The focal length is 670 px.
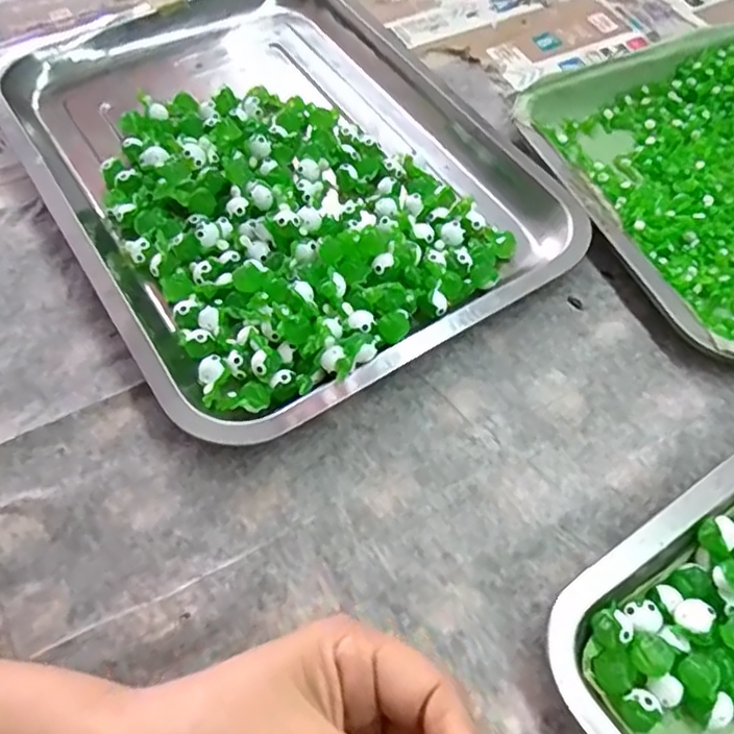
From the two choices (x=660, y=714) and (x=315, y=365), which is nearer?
(x=660, y=714)

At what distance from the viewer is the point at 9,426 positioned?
0.33 metres

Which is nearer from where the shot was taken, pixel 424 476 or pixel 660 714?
pixel 660 714

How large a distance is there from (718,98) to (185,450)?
16.57 inches

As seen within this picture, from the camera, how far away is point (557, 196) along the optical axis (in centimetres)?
39.2

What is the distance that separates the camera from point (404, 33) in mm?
516

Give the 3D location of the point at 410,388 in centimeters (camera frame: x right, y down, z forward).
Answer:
(2.3, 1.1, 35.2)

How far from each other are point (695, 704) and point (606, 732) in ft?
0.13

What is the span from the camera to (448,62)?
0.50 m

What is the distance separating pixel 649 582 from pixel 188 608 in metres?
0.20

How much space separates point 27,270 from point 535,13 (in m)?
0.43

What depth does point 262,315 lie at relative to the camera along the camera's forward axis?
0.35m

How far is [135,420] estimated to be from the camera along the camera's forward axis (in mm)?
339

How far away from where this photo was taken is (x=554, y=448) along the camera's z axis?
33.3cm

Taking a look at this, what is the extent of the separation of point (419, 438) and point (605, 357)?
0.380ft

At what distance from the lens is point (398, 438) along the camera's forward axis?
33.6 cm

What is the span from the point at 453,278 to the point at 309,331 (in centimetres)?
8.9

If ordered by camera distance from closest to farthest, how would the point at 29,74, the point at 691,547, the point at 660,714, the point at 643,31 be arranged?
the point at 660,714, the point at 691,547, the point at 29,74, the point at 643,31

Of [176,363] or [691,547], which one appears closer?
[691,547]

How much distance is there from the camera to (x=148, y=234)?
384mm

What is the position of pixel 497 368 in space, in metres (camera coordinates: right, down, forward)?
(0.070, 0.001, 0.359)

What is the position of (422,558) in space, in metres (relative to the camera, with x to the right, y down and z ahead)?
(0.025, 0.086, 0.302)

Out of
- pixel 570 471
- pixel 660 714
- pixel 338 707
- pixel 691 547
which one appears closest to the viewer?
pixel 338 707
